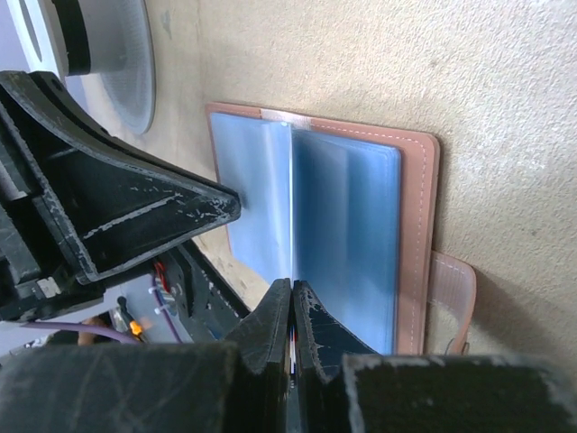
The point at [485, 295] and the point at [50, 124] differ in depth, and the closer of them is the point at [485, 295].
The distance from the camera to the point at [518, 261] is 11.1 cm.
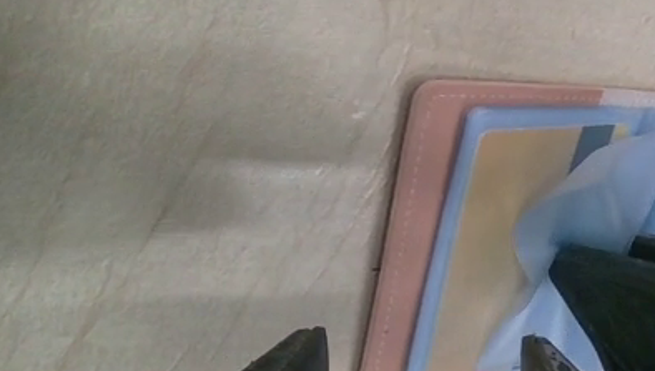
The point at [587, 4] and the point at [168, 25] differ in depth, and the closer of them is the point at [168, 25].
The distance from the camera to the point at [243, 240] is 17.8 cm.
